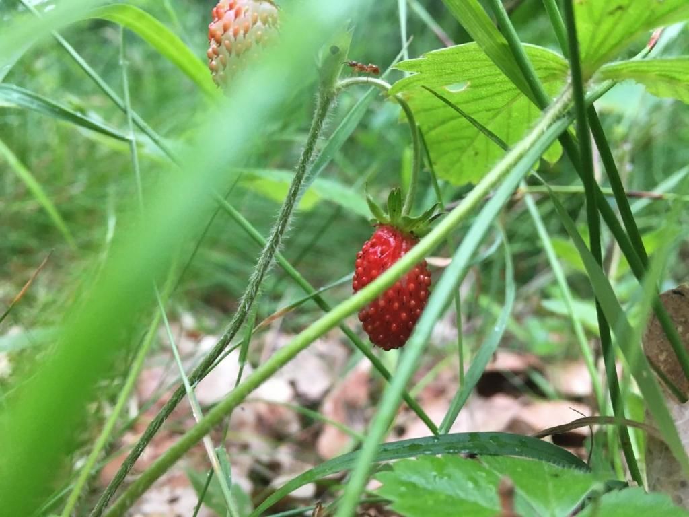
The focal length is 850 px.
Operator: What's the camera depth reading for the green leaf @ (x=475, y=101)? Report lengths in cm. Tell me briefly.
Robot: The camera is 11 centimeters from the green leaf @ (x=475, y=101).
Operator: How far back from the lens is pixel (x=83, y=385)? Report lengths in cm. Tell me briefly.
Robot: Estimated at 6 centimeters.
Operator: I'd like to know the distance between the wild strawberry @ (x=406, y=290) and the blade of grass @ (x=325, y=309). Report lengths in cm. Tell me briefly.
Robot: About 1 centimeter apart.
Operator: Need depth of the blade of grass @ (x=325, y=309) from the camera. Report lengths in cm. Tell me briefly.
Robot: Looks like 11 centimeters.
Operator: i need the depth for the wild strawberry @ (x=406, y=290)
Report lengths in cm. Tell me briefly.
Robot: The camera is 10 centimeters from the wild strawberry @ (x=406, y=290).
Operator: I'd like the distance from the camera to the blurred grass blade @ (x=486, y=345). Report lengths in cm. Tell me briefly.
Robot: It's about 11 centimeters away.
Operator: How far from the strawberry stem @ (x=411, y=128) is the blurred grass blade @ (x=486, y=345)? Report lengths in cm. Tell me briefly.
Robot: I get 3 centimeters.
